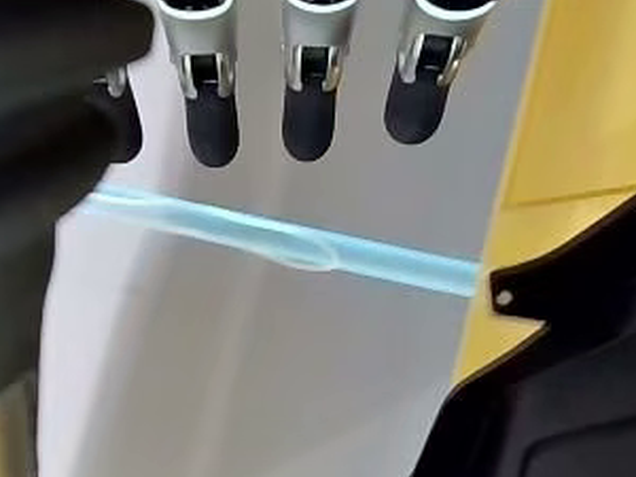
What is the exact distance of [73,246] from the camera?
0.652m

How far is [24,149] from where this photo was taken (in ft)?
0.186

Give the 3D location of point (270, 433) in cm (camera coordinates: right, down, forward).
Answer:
(-4.8, 19.5, 65.9)

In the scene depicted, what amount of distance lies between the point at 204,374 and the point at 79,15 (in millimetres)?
630

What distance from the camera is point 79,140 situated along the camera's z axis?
0.203 ft

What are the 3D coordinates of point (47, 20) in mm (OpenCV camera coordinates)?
(-21, -17, 52)

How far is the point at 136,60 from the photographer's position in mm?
63

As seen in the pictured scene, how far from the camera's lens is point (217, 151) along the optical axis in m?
0.197

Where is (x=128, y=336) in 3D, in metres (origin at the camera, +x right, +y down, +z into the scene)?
(-0.188, 0.097, 0.650)

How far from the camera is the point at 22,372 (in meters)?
0.068

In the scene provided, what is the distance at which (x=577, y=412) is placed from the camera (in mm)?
275

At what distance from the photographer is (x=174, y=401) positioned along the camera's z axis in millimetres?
649

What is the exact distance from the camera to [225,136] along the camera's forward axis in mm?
195
